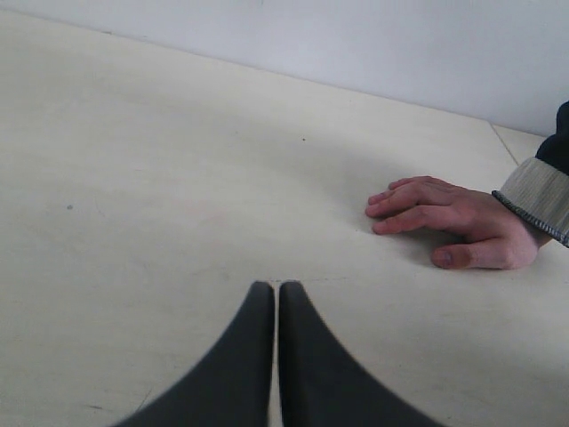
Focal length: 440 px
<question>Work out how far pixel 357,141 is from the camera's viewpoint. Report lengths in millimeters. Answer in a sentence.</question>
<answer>Pixel 357,141 is at a depth of 556 mm.</answer>
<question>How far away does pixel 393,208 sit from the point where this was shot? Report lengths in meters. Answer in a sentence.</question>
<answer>Pixel 393,208 lies at roughly 0.425 m from the camera.</answer>
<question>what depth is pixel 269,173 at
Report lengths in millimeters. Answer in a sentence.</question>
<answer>Pixel 269,173 lies at roughly 455 mm from the camera.</answer>
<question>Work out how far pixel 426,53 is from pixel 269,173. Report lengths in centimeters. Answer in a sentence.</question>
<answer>As the crow flies, pixel 426,53 to pixel 269,173 is 34.3 cm.</answer>
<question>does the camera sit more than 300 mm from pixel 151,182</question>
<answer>yes</answer>
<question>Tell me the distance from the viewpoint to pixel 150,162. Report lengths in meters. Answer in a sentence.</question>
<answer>Pixel 150,162 lies at roughly 0.423 m from the camera.</answer>
